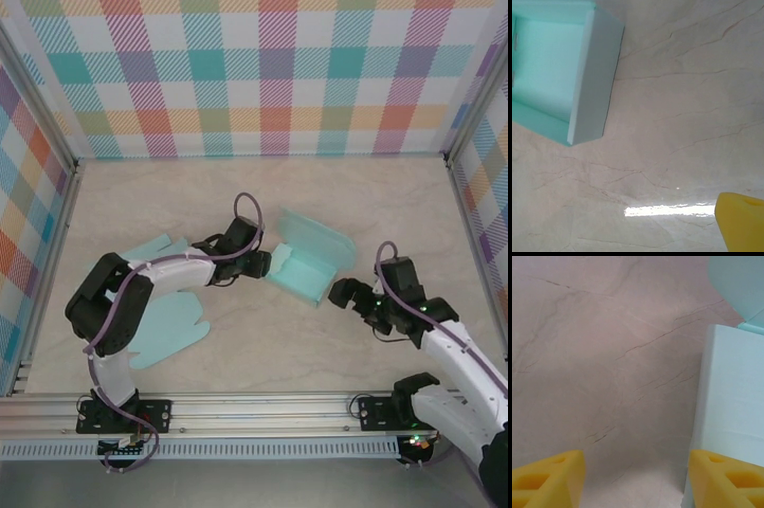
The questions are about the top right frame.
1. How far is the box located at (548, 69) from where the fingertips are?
6.9 inches
